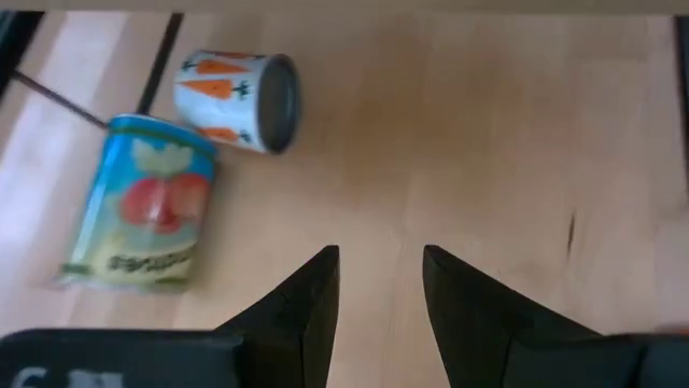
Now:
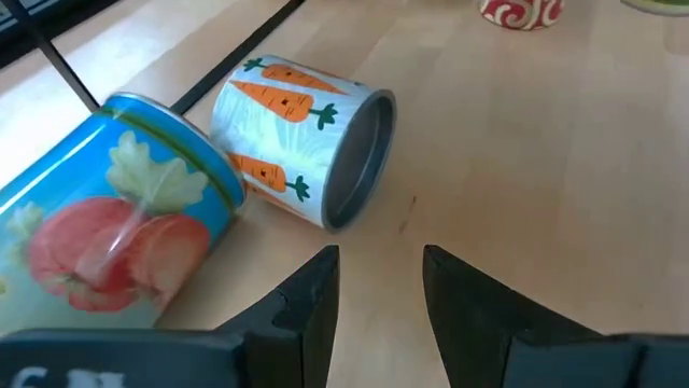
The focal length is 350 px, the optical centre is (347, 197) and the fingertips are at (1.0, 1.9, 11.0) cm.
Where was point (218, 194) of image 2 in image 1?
[201, 154]
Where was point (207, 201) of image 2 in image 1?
[196, 160]
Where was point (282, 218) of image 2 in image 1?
[244, 155]
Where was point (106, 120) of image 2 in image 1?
[119, 136]
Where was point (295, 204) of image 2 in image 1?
[247, 146]
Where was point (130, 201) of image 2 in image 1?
[155, 175]
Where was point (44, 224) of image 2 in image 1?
[121, 200]
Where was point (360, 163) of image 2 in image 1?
[282, 105]
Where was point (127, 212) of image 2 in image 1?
[157, 182]
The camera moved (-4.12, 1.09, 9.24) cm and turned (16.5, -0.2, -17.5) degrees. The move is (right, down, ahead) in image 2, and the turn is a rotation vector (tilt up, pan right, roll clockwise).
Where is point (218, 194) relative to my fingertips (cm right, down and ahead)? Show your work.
Match in image 1: (201, 154)
Lens distortion: small, but the point shifts too little to triangulate reliably
Estimated depth ≈ 13.6 cm
Right of the camera = (x − centre x) × depth ÷ focal length = (218 − 347) × 13.6 ÷ 350 = -5.0 cm
Down from the camera = (y − centre y) × depth ÷ focal length = (194 − 197) × 13.6 ÷ 350 = -0.1 cm
Offset = (right, down, depth) − fingertips = (-5.0, -0.1, 13.6) − (1.0, 1.9, 11.0) = (-6.0, -2.0, 2.6) cm
Between the fingers? no
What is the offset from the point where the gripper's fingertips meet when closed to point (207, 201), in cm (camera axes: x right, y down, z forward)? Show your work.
Match in image 1: (196, 160)
Lens distortion: small
With the camera's turn undone = (196, 160) rotated by (-16.5, 0.2, 17.5) degrees = (201, 216)
Parallax in y = 216 − 201 = 15 px
Pixels from centre = 216 − 197 = 19 px
Depth = (focal length × move down − pixels from centre × move ahead) ÷ parallax = (350 × 1.09 − 19 × 9.24) ÷ 15 = (381.5 − 175.56) ÷ 15 = 205.94 ÷ 15 = 13.7 cm
Right of the camera = (x − centre x) × depth ÷ focal length = (207 − 347) × 13.7 ÷ 350 = -5.5 cm
Down from the camera = (y − centre y) × depth ÷ focal length = (201 − 197) × 13.7 ÷ 350 = 0.2 cm
Offset = (right, down, depth) − fingertips = (-5.5, 0.2, 13.7) − (1.0, 1.9, 11.0) = (-6.5, -1.7, 2.7) cm
Between the fingers? no
